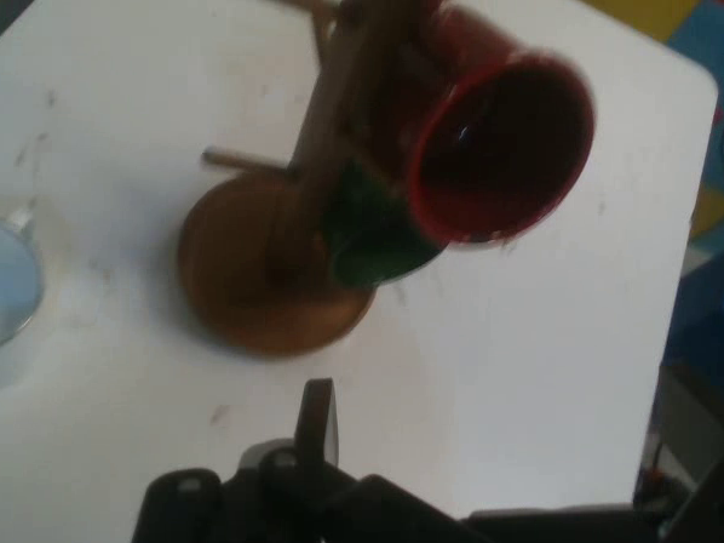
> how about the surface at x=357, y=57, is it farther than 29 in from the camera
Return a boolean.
False
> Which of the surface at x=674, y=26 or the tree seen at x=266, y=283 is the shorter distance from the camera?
The tree seen at x=266, y=283.
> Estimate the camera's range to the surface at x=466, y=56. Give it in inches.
Approx. 12.5 in.
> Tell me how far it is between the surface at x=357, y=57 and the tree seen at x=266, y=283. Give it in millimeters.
Approx. 244 mm.
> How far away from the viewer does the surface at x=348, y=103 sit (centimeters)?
Approx. 35.4 cm.
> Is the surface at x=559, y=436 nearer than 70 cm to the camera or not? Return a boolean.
True
